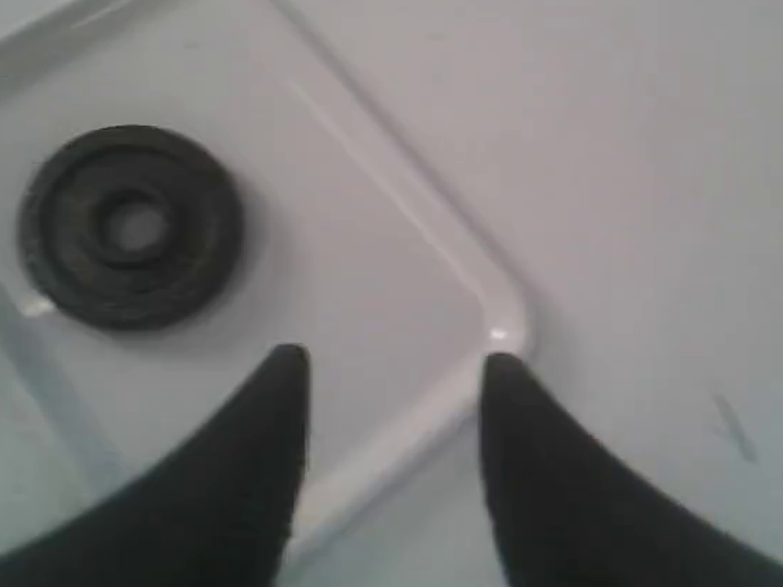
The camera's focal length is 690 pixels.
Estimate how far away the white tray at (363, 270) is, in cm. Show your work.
True size ≈ 21.0 cm
Edge pixels: (27, 389), (378, 118)
Apparent size = √((378 - 27)² + (389 - 118)²) = 443 px
Depth = focal length × true size / apparent size = 690 × 21.0 / 443 = 32.7 cm
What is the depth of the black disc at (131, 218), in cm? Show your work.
True size ≈ 9.3 cm
Edge pixels: (131, 126), (131, 329)
Apparent size = 329 - 126 = 203 px
Depth = focal length × true size / apparent size = 690 × 9.3 / 203 = 31.6 cm
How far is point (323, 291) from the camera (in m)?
0.332
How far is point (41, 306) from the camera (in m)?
0.327
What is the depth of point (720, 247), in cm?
34.9
